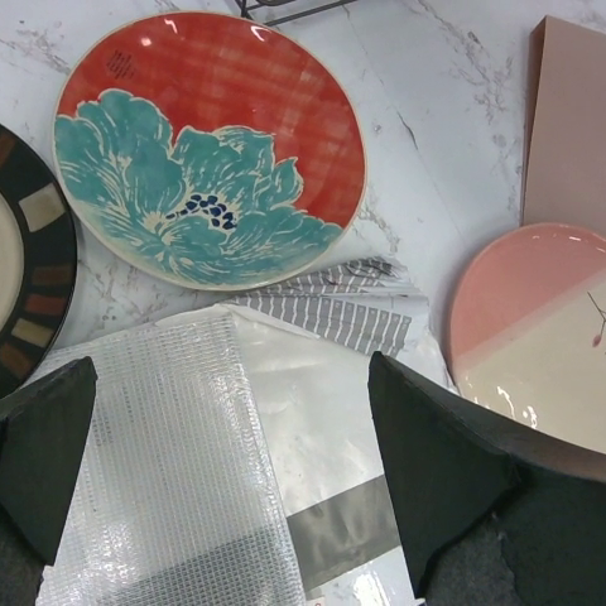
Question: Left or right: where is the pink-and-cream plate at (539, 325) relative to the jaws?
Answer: Right

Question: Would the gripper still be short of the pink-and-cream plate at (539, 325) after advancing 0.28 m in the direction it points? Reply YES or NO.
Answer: NO

